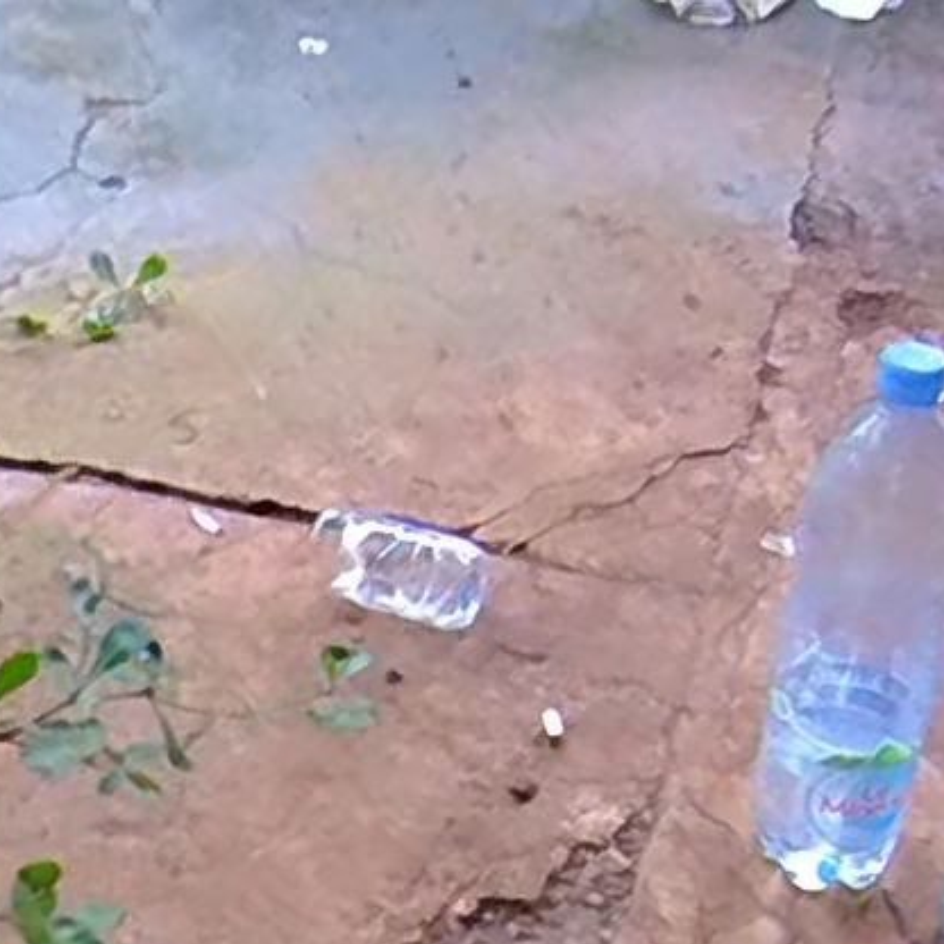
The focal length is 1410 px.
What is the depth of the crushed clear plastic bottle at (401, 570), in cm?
101.5
